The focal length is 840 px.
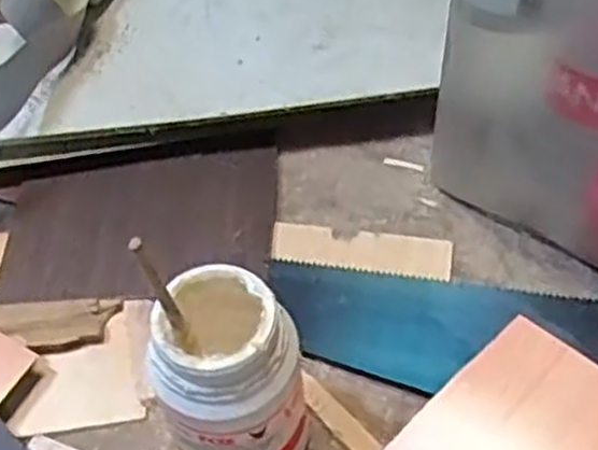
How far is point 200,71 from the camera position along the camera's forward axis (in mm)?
655

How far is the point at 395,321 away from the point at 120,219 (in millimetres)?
214

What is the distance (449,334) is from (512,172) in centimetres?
11.1

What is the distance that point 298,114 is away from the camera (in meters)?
0.631

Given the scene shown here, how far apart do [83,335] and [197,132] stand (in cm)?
18.0

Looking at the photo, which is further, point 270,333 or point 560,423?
point 560,423

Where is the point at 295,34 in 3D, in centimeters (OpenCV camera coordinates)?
(-0.3, -15.4, 67.5)

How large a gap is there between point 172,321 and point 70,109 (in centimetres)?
29.4

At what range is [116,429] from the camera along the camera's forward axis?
1.684ft

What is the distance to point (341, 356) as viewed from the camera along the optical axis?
534 mm

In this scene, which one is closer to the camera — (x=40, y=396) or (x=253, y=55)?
(x=40, y=396)

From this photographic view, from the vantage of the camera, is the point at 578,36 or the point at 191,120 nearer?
the point at 578,36

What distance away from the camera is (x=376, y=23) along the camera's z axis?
26.84 inches

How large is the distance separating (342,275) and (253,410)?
0.173 m

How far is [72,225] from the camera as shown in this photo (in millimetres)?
611

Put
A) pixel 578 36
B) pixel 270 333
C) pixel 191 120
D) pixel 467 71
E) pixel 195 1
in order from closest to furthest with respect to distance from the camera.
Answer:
pixel 270 333, pixel 578 36, pixel 467 71, pixel 191 120, pixel 195 1

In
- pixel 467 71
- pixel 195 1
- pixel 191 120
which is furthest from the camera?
pixel 195 1

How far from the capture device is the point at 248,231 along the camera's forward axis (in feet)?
1.987

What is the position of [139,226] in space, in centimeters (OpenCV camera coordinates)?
(-11.6, 0.1, 60.5)

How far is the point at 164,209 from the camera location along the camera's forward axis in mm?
615

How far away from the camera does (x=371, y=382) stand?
0.525 metres

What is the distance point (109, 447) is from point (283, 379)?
0.151 metres

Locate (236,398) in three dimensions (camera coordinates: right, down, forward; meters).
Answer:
(-0.031, 0.085, 0.411)
